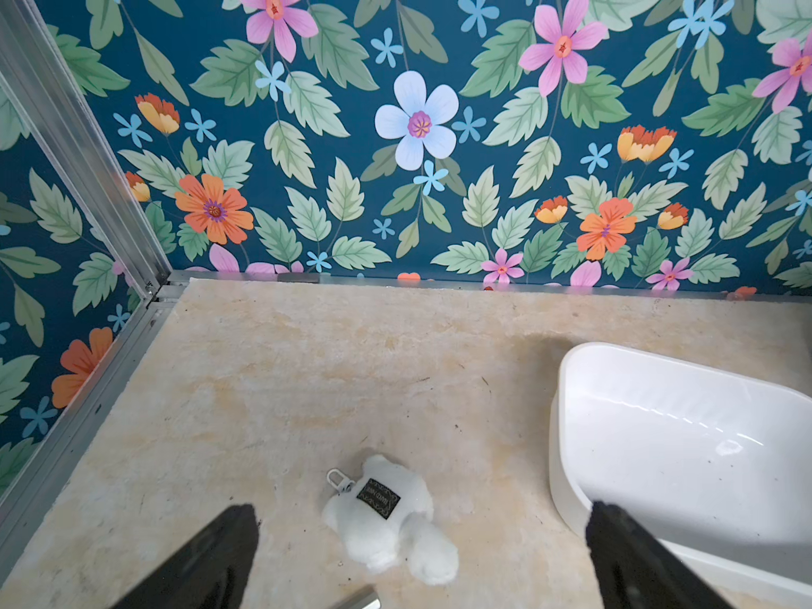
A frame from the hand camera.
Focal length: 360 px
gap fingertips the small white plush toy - 7 inches
